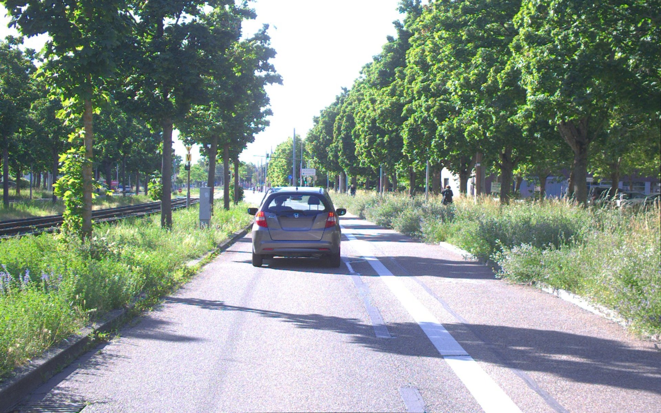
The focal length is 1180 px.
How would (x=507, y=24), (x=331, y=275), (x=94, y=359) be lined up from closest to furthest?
(x=94, y=359)
(x=331, y=275)
(x=507, y=24)

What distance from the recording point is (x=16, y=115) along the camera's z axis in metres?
58.7

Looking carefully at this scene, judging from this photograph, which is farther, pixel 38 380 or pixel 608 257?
pixel 608 257

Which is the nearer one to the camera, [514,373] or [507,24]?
[514,373]

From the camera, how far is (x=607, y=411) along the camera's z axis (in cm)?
815

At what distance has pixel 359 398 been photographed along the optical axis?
8651mm

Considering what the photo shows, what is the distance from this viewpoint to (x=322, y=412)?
26.6 feet

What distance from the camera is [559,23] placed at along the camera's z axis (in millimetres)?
31613

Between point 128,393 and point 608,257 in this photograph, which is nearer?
point 128,393

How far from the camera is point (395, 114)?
214 ft

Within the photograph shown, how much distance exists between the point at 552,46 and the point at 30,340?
74.4ft

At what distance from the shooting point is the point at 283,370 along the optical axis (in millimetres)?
9946

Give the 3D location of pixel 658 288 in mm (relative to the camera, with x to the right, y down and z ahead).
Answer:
(3333, 863, 11927)

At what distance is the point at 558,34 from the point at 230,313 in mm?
18777

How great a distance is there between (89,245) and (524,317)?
6.20 meters

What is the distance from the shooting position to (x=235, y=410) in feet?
26.8

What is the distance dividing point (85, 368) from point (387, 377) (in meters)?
2.55

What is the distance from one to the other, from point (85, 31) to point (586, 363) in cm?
934

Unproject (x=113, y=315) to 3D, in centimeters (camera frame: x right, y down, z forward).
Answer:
(-230, 121, 1261)

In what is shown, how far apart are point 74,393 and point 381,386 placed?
7.59 ft

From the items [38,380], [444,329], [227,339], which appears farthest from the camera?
[444,329]

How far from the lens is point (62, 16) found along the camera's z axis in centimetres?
1658

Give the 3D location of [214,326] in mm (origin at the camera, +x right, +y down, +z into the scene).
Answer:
(-1244, 1351, 12913)
